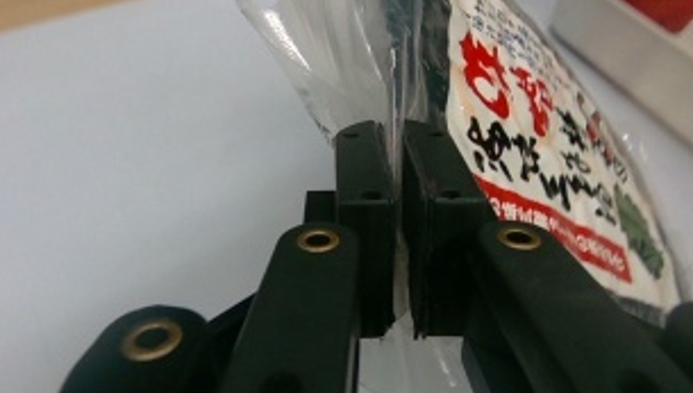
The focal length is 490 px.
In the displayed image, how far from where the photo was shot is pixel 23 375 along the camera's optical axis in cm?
18.1

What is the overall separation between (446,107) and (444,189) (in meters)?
0.046

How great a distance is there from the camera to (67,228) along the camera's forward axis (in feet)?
0.704

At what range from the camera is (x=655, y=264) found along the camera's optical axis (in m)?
0.187

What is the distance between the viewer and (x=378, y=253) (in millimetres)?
87

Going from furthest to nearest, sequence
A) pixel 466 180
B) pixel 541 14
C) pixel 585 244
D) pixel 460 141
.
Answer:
pixel 541 14 → pixel 585 244 → pixel 460 141 → pixel 466 180

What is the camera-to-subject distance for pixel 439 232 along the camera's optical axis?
0.085m

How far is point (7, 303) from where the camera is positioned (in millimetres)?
194

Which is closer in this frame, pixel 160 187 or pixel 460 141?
pixel 460 141

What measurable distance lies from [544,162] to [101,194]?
189 mm

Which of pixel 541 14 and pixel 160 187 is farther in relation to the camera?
pixel 541 14

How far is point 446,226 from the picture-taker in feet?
0.276

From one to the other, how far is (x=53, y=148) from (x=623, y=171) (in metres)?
0.257

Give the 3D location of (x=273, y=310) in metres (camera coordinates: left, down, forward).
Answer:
(0.009, 0.014, 0.064)

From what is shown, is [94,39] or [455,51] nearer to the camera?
[455,51]

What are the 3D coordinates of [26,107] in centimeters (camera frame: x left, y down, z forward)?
(16.0, -4.4, 24.7)

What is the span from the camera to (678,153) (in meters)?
0.299

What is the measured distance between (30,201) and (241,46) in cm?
14.1

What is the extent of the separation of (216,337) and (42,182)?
0.650ft

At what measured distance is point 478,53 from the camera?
0.147 meters

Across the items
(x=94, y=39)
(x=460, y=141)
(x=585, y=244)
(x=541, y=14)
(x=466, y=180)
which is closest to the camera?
(x=466, y=180)

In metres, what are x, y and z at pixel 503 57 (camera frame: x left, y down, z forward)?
(-0.051, -0.045, 0.157)

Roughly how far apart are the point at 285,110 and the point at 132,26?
0.109 metres
